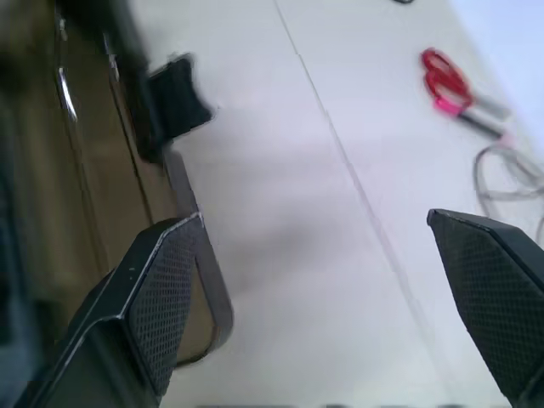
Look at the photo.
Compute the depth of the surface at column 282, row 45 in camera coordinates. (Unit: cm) 31.9cm
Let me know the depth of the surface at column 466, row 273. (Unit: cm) 8.2cm
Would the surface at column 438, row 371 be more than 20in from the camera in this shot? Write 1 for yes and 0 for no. 0
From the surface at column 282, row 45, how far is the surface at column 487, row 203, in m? 0.291m
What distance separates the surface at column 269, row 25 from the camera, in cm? 32.0cm
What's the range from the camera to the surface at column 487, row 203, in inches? 15.1in
